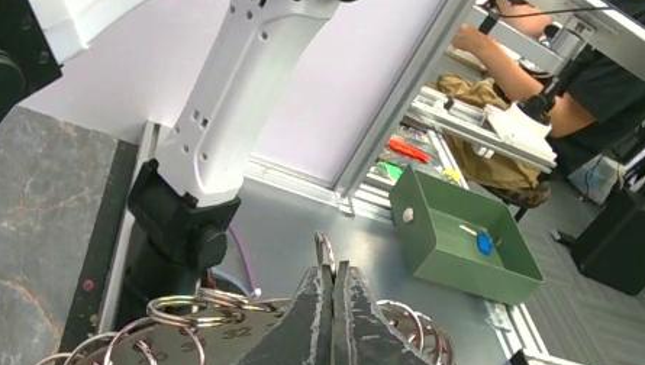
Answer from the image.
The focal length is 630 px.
How far back from the lens is the spot at (612, 345)? Answer in m. Answer in JSON. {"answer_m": 2.65}
closer one? the spot at (467, 138) / the spot at (642, 217)
Answer in JSON. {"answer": "spot at (467, 138)"}
Report the depth value at the spot at (626, 193). Answer in m. Answer in JSON. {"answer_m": 3.13}
I'd like the distance from the camera to the spot at (496, 5). Answer in m. Answer in JSON. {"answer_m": 0.95}
Please report the distance between the lens and the spot at (39, 290). Answer in m. Answer in JSON. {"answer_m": 0.56}
